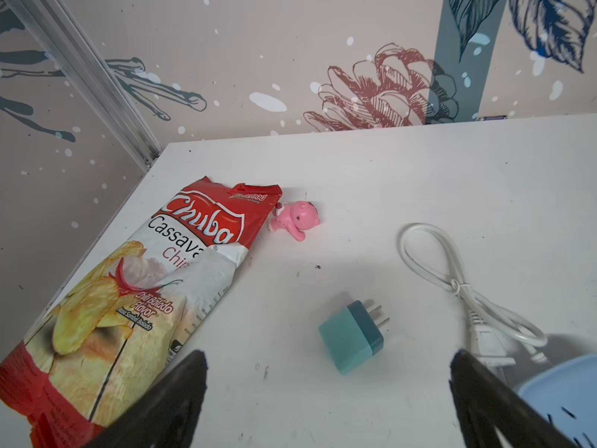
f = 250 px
closer to the fingertips — the chip bag located at (90, 358) or the teal plug?
teal plug

If the goal is clearance from the pink toy, is the correct sideways move for the gripper right or left?
right

With respect to the camera, is the chip bag located at (90, 358) moved farther or closer when it's brought to the pink toy?
farther

